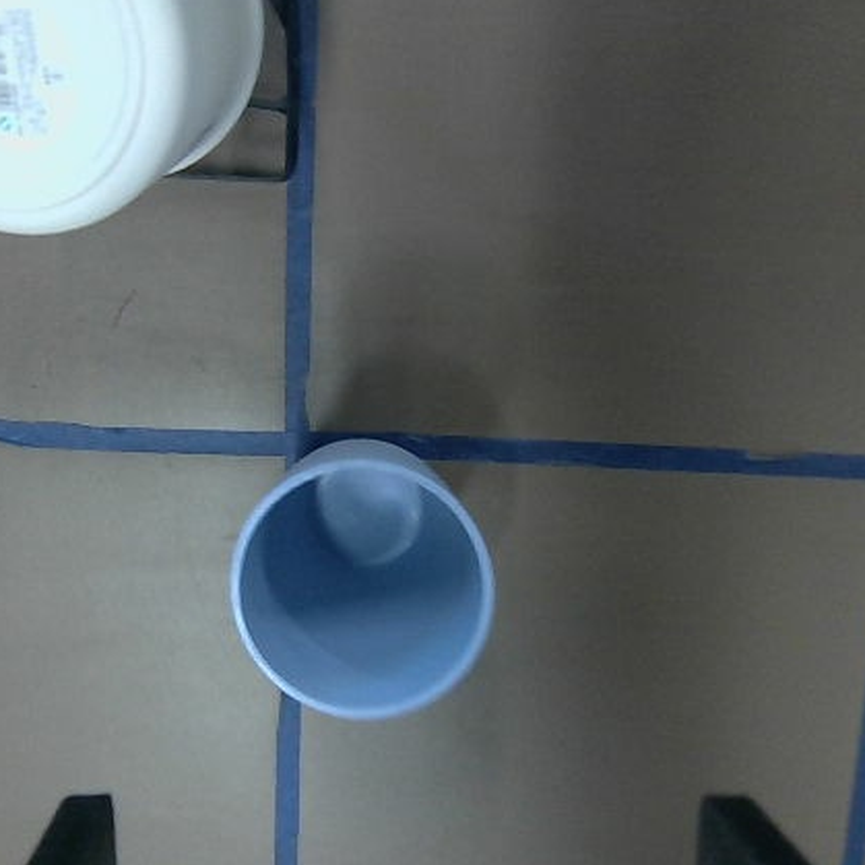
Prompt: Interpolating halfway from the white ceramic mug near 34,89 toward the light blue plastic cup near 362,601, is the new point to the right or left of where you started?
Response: Right.

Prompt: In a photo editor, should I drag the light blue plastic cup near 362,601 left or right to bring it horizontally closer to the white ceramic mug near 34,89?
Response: Left.

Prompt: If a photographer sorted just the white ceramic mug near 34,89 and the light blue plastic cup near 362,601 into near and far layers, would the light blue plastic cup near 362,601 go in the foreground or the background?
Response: The background.

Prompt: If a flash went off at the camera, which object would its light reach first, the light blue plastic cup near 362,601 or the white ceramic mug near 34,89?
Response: The white ceramic mug.

